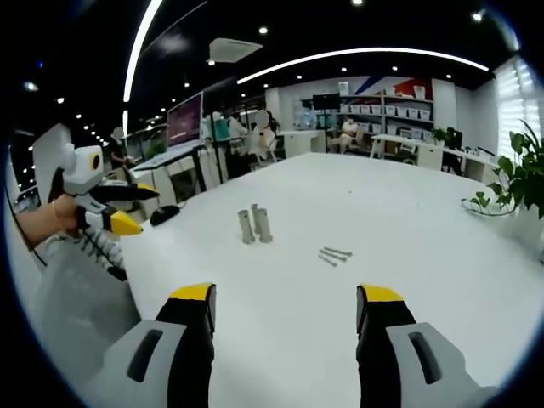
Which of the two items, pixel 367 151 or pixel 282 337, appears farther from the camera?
pixel 367 151

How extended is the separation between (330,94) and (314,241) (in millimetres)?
3968

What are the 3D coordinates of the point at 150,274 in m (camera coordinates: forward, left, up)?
(0.260, 0.247, -0.128)

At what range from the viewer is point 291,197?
20.60 inches

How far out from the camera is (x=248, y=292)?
0.23m

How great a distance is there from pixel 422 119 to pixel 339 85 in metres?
2.56

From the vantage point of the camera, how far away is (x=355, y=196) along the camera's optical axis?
1.608 feet

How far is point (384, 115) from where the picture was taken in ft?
12.36

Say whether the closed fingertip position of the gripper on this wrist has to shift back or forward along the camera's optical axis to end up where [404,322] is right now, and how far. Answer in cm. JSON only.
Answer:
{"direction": "back", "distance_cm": 5.9}

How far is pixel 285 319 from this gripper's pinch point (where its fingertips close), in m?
0.10

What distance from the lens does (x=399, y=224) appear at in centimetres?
33.7

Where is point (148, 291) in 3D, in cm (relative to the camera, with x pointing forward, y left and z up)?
(22.3, 22.8, -14.3)

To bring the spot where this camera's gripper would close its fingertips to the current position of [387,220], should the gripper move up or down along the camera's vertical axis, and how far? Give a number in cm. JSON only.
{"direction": "up", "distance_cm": 3.3}

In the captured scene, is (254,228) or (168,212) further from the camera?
(168,212)

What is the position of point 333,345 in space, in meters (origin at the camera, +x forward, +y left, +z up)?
(0.149, -0.058, -0.151)

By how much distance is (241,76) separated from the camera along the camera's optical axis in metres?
4.07

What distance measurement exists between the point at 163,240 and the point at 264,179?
1.479ft

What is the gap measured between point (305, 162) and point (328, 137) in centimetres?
370.9

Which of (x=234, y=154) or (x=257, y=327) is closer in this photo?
(x=257, y=327)

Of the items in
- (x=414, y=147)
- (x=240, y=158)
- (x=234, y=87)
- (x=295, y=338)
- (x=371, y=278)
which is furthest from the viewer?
(x=414, y=147)

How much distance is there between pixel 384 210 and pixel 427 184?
1.217ft

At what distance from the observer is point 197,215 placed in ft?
1.56

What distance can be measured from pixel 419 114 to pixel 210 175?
194.14 inches

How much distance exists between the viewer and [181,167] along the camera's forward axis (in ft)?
5.87

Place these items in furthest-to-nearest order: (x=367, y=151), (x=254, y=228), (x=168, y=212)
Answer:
(x=367, y=151) > (x=168, y=212) > (x=254, y=228)

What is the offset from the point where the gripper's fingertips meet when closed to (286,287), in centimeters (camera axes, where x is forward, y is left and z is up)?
(11.2, -0.4, -5.1)

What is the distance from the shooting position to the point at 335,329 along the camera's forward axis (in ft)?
0.55
